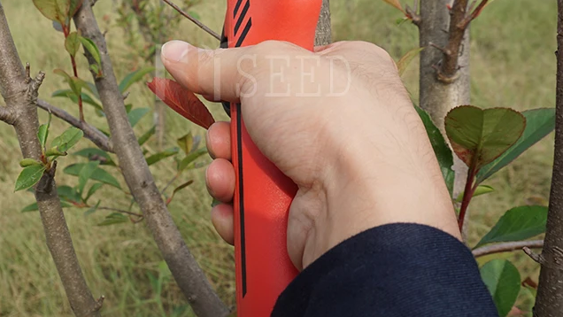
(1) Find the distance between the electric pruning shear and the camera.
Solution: Around 41.7 cm.
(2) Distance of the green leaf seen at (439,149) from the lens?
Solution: Maybe 43.7 cm.
